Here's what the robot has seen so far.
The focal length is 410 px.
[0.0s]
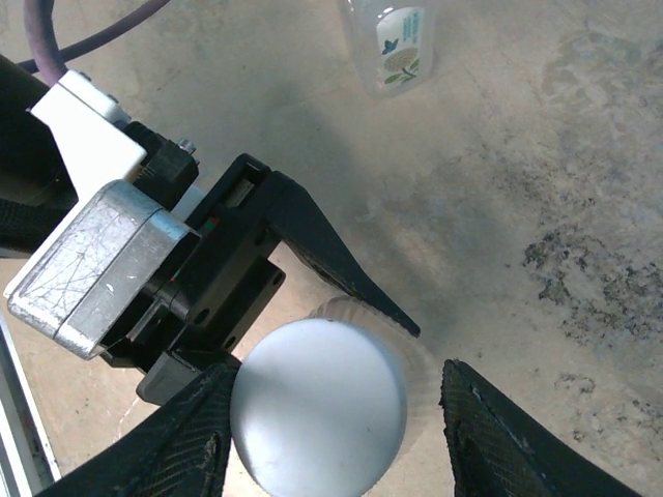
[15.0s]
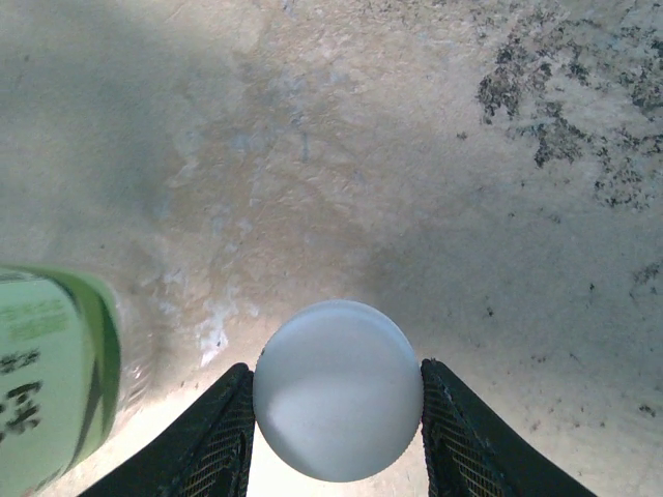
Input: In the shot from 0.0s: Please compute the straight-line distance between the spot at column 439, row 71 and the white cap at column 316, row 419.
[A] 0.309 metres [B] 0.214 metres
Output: [A] 0.309 metres
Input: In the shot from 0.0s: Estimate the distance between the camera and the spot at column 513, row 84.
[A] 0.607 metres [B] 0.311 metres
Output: [B] 0.311 metres
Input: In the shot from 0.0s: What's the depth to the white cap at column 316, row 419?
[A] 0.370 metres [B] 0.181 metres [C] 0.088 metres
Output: [C] 0.088 metres
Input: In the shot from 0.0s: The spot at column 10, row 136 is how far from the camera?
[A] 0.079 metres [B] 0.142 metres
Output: [B] 0.142 metres
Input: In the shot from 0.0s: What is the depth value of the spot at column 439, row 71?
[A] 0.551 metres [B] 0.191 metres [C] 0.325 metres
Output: [C] 0.325 metres
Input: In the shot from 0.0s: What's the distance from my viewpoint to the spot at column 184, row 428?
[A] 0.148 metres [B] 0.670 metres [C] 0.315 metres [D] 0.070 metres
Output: [D] 0.070 metres
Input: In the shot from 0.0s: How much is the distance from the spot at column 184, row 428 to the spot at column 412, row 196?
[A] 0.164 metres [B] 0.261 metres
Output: [B] 0.261 metres
